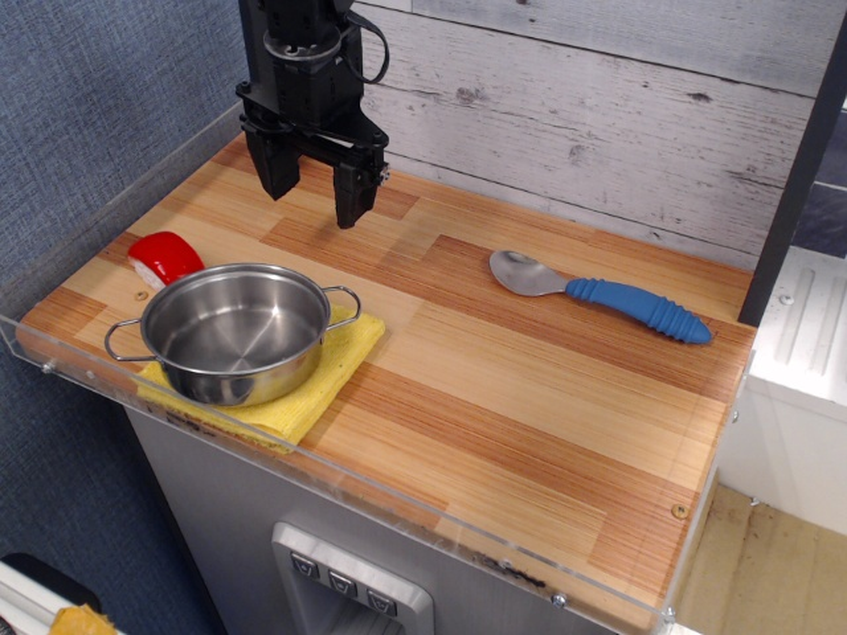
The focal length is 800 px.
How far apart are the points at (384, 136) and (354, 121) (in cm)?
2.2
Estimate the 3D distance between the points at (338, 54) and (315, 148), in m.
0.057
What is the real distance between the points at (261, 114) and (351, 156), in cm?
6.4
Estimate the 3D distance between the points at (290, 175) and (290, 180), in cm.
0.4
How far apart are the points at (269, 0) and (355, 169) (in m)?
0.096
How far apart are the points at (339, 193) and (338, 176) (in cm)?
1.3
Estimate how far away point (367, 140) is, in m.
0.434
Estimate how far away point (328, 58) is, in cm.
41.1
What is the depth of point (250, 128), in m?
0.466
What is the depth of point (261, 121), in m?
0.467
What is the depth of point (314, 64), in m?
0.407
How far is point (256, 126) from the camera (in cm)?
46.5
